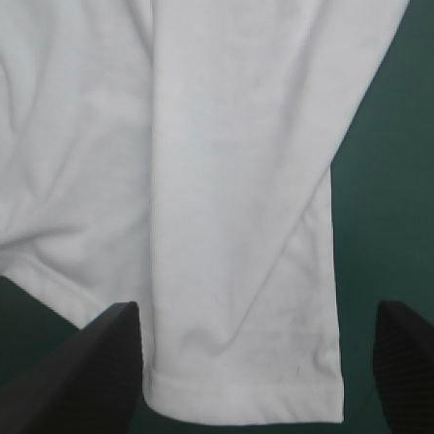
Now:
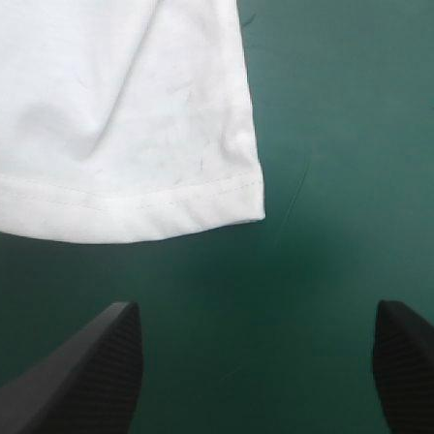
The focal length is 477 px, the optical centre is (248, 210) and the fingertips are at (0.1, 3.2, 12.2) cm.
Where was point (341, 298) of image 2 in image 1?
out of view
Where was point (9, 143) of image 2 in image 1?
[174, 356]
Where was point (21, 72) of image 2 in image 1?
[185, 302]
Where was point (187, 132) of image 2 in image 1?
[290, 345]
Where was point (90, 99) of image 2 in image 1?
[225, 316]
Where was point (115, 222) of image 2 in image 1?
[234, 408]
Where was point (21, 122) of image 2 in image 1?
[183, 340]
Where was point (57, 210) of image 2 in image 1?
[198, 399]
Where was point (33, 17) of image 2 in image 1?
[196, 266]
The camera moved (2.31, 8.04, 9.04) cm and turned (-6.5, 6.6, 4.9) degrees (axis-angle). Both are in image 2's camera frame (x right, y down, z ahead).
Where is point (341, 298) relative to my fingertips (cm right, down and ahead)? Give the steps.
Same point in image 1: out of view, so can't triangulate
Depth by eye ~ 21.4 cm
Right of the camera = (x - centre x) * depth / focal length = (341 - 248) * 21.4 / 477 = 4.2 cm
Down from the camera = (y - centre y) * depth / focal length = (298 - 210) * 21.4 / 477 = 3.9 cm
Offset = (right, down, depth) - fingertips = (4.2, 3.9, 21.4) - (0.1, 3.2, 12.2) = (4.1, 0.7, 9.2) cm
Between the fingers? no
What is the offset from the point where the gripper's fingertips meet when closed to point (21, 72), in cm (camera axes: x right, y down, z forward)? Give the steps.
Same point in image 1: (185, 302)
Lens distortion: small
Corrected for the turn = (185, 302) rotated by (6.5, -6.6, -4.9) degrees = (135, 256)
Parallax in y = 256 - 72 = 184 px
Pixels from centre = 256 - 210 = 46 px
Depth = (focal length * move down - pixels from centre * move ahead) / parallax = (477 * 8.04 - 46 * 9.04) / 184 = (3835.08 - 415.84) / 184 = 3419.24 / 184 = 18.6 cm
Right of the camera ~ -8.7 cm
Down from the camera ~ -5.3 cm
Offset = (right, down, depth) - fingertips = (-8.7, -5.3, 18.6) - (0.1, 3.2, 12.2) = (-8.8, -8.5, 6.4) cm
Between the fingers? no
